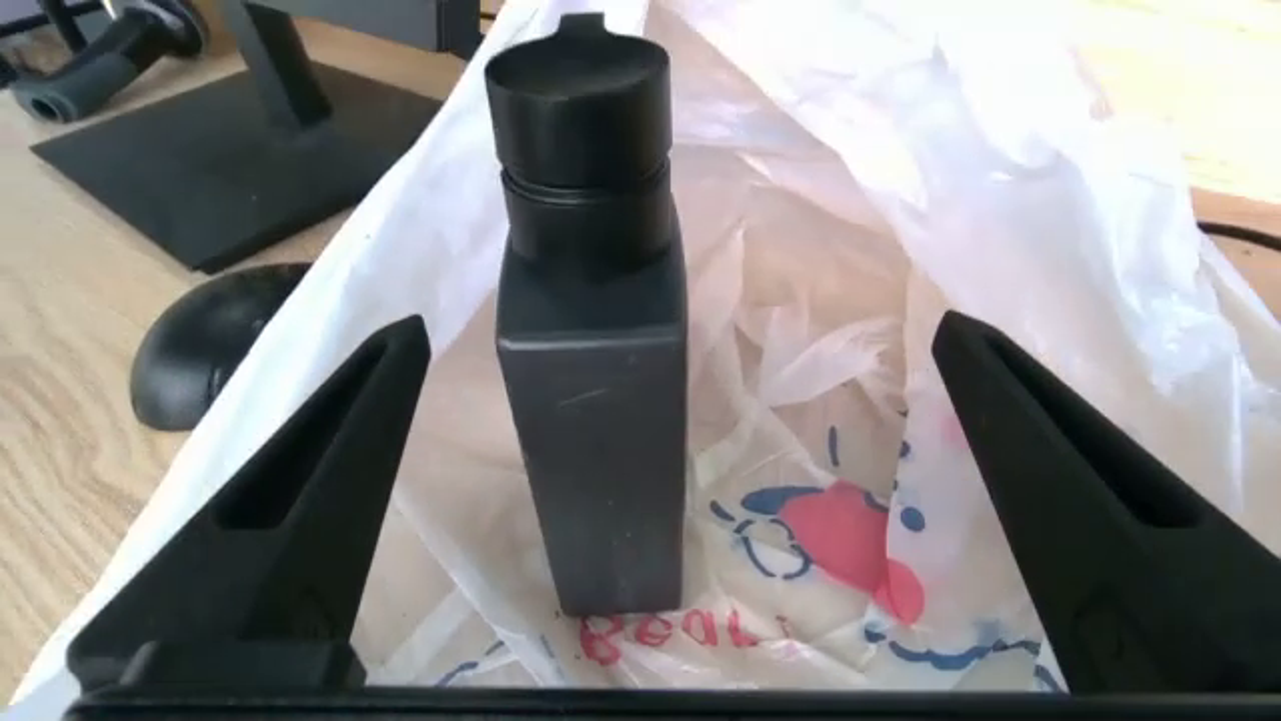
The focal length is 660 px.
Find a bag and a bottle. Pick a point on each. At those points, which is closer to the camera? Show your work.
Bag: pixel (961, 201), depth ≈ 17.4 cm
Bottle: pixel (591, 381), depth ≈ 11.1 cm
Comparison: 11.1 < 17.4
Answer: bottle
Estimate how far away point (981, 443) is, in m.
0.102
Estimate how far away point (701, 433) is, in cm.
21.3
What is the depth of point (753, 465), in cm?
20.4
